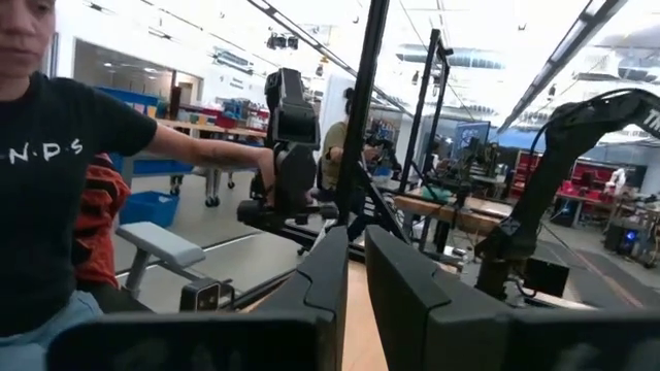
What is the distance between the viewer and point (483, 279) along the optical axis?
2.340ft

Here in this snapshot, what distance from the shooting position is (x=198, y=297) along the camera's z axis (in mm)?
437

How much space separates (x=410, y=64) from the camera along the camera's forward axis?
4954mm

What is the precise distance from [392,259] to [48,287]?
2.069 feet

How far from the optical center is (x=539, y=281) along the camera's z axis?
2.208m

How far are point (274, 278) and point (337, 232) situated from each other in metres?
0.557

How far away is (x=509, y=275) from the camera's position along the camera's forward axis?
2.488ft

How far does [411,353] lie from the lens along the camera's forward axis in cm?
7.0

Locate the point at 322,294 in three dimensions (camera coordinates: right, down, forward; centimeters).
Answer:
(-0.1, 2.1, 6.2)

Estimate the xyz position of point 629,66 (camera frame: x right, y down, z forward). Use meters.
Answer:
(3.702, -1.430, 4.017)

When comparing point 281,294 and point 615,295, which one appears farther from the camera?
point 615,295

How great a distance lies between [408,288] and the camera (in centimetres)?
6.8

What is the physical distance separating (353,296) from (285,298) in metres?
0.583

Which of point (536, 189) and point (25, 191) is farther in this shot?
point (536, 189)

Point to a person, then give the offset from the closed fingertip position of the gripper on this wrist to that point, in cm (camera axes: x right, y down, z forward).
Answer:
(53, 186), offset (-42.7, -1.3, 38.5)

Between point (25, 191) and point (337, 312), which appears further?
point (25, 191)

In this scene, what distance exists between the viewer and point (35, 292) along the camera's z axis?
486 mm

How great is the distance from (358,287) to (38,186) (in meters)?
0.553
